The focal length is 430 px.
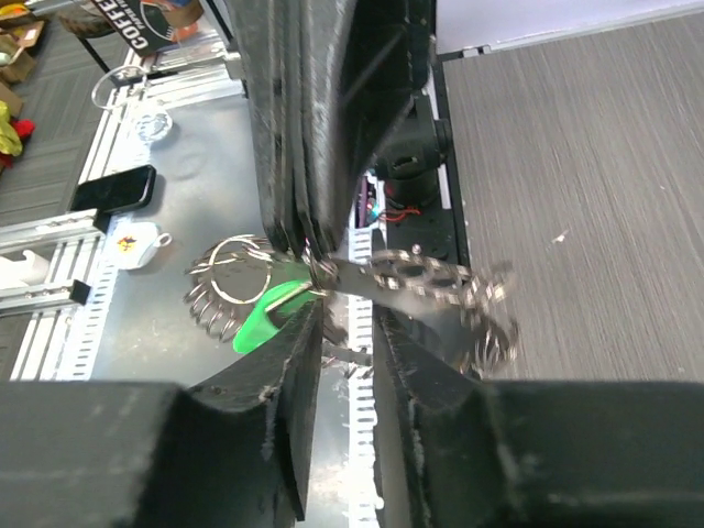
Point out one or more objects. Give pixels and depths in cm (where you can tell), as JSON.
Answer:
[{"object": "wood-grain table", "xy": [573, 165], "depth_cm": 50.8}, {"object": "metal sheet", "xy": [197, 165], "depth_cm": 65.5}, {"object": "green key", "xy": [267, 316]}, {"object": "keyring", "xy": [429, 277]}]

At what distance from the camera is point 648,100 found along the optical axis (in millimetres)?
524

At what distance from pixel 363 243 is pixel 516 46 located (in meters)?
0.377

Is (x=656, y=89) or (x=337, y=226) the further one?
(x=656, y=89)

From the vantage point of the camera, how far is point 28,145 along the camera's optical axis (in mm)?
2214

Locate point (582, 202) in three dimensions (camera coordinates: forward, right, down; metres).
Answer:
(0.484, 0.259, -0.068)

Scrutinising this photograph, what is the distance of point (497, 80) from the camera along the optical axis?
595 millimetres

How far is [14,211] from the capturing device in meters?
1.993

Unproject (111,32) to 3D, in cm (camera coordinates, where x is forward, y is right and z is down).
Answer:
(126.8, -72.0, -68.7)

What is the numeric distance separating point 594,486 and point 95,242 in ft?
2.379

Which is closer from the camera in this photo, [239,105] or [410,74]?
[410,74]

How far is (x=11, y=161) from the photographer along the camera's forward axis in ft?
7.177

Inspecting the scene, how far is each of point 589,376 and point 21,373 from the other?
67.4 cm

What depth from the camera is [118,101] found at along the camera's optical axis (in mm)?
782

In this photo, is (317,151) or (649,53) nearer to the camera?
(317,151)

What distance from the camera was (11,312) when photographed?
23.58 inches

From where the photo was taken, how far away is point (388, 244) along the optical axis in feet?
1.665

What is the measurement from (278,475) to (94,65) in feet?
9.738
